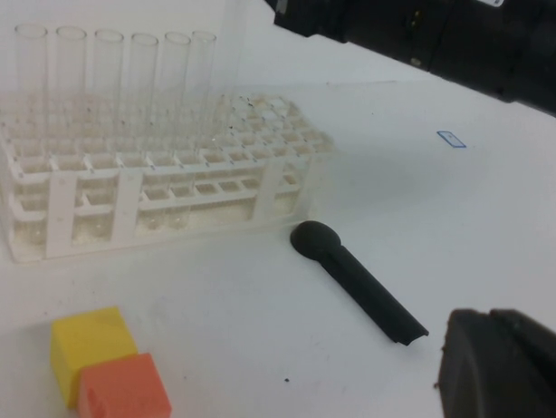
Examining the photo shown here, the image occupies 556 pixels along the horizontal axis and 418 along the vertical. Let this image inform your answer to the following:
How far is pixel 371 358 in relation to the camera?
368 mm

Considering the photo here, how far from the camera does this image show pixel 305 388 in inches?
13.23

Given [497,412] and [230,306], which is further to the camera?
[230,306]

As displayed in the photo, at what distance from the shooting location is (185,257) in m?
0.41

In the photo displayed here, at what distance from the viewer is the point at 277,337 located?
0.36 metres

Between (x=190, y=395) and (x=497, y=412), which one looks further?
(x=190, y=395)

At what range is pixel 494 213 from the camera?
0.56 metres

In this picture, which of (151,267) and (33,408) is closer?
(33,408)

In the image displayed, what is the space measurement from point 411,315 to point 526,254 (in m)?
0.18

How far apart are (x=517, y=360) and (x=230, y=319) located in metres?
0.29

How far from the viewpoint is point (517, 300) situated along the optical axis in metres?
0.45

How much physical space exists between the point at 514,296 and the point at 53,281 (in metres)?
0.36

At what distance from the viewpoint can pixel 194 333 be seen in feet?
1.16

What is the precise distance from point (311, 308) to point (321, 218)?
11.7 cm

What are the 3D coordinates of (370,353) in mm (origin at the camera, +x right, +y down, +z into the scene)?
(63, 98, 372)

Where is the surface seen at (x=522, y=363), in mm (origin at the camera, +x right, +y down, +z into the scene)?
(39, 25, 88)

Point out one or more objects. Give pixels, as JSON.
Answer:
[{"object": "orange cube", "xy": [124, 393]}, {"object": "white test tube rack", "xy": [84, 218]}, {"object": "yellow cube", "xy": [88, 345]}]

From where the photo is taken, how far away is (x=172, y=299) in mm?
375
